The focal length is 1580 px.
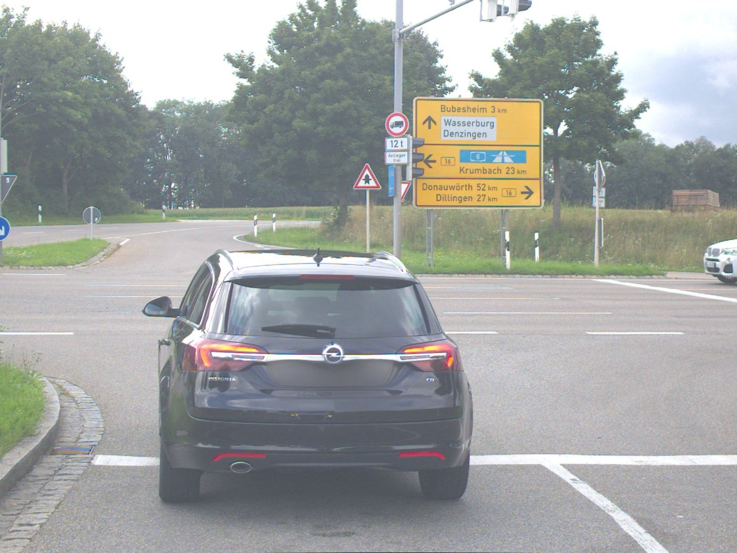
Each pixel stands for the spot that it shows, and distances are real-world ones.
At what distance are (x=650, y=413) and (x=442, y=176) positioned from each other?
26.0 metres

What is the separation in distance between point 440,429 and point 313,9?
210 feet

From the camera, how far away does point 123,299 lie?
1101 inches

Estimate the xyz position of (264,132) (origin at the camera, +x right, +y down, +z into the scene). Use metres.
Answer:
(-4.59, -6.33, 69.78)

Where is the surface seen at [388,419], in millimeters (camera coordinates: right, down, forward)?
(108, 756, 8392)

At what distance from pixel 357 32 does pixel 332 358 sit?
62.8 meters

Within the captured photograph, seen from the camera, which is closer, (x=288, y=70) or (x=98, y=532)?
(x=98, y=532)

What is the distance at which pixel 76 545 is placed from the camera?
796 centimetres

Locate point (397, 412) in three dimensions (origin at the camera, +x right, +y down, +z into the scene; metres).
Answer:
(0.15, 0.72, 8.40)

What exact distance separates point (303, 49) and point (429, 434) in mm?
64158

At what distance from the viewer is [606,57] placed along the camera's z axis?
58556mm

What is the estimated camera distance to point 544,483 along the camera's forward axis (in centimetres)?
1016

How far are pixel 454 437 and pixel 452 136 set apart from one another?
1259 inches

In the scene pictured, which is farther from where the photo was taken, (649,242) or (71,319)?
(649,242)

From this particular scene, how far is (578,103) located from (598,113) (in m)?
1.81

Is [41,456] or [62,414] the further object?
[62,414]

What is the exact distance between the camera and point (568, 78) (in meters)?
55.9

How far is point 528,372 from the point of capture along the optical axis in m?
18.0

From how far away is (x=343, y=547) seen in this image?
26.1ft

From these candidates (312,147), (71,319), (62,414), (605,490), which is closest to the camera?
(605,490)

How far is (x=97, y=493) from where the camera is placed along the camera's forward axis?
9.49 metres

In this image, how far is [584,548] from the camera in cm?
805

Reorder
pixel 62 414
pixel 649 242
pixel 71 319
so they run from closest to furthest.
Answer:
pixel 62 414
pixel 71 319
pixel 649 242
